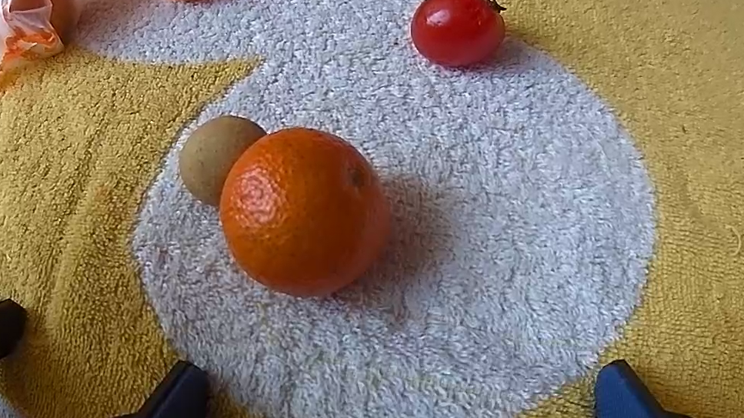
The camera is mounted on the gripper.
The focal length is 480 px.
Real-world size check: is the orange located at column 301, row 207 or the red tomato located at column 455, row 26 larger?
Answer:
orange
Moving the small brown fruit located at column 211, row 148 horizontally to reach the red tomato located at column 455, row 26: right or left?
Answer:
right
Is the orange located at column 301, row 207 located up or down from the red tomato located at column 455, row 26, as seen in the picture?
Answer:
down
What horizontal direction, left or right, takes the red tomato located at column 455, row 26 to the orange located at column 301, row 207 in this picture?
Answer:
left
Relative to the photo, should the red tomato located at column 455, row 26 be pushed down or up so it arrives at the small brown fruit located at column 211, row 148?
Answer:
down
